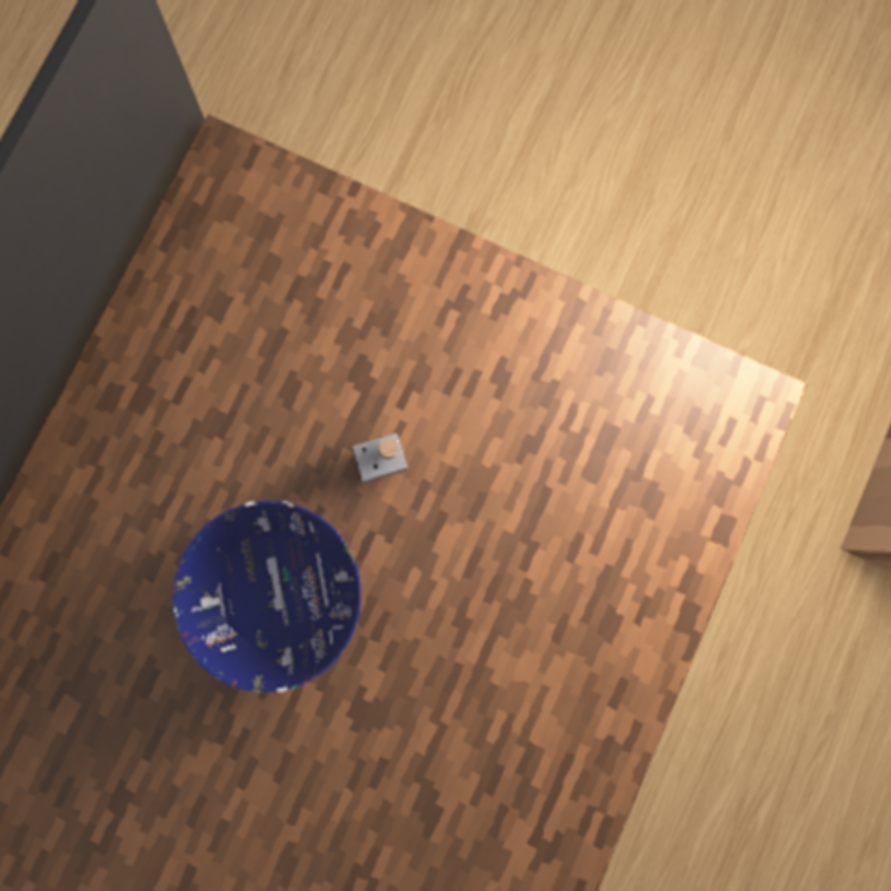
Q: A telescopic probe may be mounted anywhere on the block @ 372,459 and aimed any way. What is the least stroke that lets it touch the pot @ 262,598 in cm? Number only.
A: 7.9
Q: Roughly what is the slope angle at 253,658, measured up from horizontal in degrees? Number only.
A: 58
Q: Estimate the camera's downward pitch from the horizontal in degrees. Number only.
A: 81
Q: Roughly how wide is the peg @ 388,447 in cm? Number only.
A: 2.6
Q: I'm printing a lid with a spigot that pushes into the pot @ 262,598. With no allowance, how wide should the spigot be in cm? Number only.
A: 24.7
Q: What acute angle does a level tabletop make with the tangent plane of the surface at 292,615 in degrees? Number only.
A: 0
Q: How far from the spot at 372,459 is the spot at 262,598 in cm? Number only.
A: 26.5
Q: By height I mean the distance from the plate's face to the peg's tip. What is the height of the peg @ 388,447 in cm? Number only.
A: 3.4
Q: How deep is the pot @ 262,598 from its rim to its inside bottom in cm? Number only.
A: 10.6
